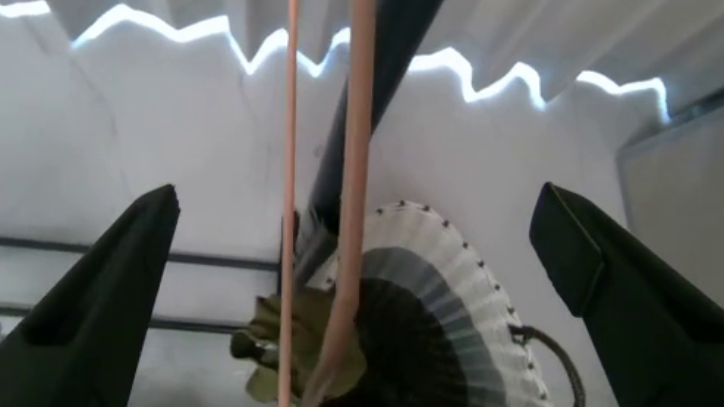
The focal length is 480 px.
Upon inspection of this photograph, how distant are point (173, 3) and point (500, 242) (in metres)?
0.957

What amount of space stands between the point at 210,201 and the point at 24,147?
0.438 m

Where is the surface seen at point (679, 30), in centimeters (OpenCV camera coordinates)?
(67.6, -37.2, 106.6)

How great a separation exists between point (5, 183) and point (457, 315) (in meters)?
0.991

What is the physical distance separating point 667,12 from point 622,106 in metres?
0.358

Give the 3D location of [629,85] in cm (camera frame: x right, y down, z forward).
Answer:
(70.9, -31.4, 131.8)

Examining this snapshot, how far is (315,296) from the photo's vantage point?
585mm

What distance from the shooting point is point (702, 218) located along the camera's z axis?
3.607 ft

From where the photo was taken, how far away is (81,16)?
1041 mm

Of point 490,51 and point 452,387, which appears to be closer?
point 452,387

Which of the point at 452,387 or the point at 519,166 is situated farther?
the point at 519,166

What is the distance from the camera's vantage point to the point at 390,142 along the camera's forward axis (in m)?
1.183

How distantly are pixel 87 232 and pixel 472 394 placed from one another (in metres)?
0.859

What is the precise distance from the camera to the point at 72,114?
103.7 centimetres

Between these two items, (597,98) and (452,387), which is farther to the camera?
(597,98)

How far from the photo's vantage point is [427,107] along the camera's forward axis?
4.039 feet

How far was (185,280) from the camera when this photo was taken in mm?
996

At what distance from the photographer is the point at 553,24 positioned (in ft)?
3.544

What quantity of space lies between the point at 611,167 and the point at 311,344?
3.562ft

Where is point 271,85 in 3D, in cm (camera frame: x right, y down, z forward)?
(-22.6, -29.2, 115.8)

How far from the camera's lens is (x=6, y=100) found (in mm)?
1014
